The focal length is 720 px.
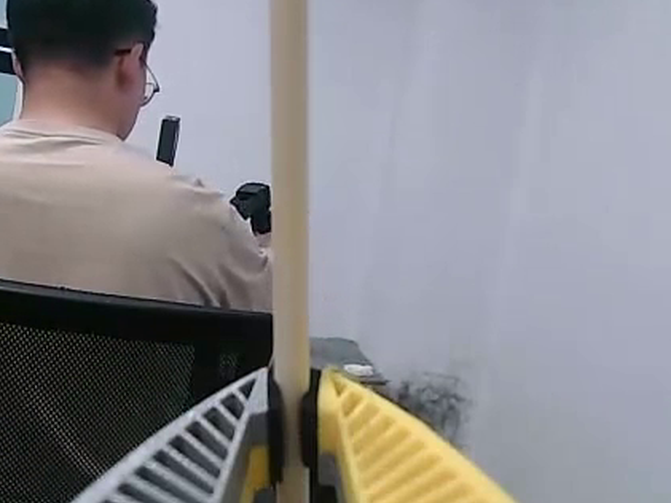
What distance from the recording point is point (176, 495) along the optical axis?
0.310ft

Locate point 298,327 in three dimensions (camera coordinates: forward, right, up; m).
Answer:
(0.130, -0.007, -0.014)

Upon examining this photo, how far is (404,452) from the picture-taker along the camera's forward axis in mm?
104

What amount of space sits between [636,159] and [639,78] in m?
0.150

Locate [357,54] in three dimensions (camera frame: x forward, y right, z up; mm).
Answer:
(2005, 61, 543)

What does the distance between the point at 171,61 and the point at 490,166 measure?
1152 mm

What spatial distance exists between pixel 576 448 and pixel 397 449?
3.826 ft

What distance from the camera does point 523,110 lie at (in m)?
1.528

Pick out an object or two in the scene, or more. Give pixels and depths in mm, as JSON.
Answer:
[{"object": "chair", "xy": [31, 358], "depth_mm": 588}, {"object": "pale wall", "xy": [633, 201], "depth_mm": 1194}]

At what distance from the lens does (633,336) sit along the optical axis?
1.121 meters

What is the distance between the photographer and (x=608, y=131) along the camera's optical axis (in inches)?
50.70

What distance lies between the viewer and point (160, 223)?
2.435ft

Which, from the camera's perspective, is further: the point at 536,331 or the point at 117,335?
the point at 536,331

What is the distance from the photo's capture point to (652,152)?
1180 mm

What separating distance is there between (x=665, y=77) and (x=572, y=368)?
1.654ft

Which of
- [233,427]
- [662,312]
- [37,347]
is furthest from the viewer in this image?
[662,312]

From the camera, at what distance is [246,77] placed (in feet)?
7.353
